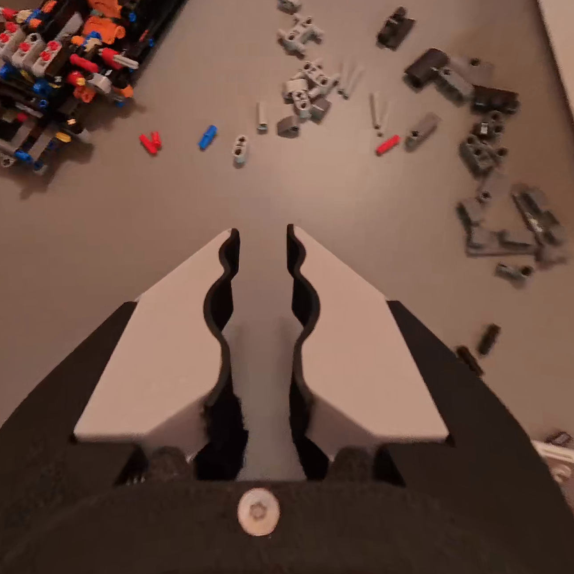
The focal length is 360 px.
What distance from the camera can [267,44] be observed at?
234 millimetres

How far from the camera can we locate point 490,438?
0.221 ft

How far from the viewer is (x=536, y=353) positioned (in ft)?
0.646

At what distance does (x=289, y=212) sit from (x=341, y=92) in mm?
87

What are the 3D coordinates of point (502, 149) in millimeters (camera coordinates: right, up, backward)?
(121, 80, -207)

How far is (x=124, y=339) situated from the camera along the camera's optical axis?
0.263 feet

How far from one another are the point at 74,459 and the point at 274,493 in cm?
3.4

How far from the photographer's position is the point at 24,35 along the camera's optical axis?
0.203 meters

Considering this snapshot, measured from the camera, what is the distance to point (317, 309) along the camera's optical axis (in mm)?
94

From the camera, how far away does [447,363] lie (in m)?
0.081

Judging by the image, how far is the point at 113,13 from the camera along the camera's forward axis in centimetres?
21.3

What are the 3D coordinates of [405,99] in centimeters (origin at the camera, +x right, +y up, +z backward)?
(7.3, 11.9, -22.3)

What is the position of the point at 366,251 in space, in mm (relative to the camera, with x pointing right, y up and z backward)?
(45, 22, -209)

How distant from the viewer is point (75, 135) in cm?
21.3
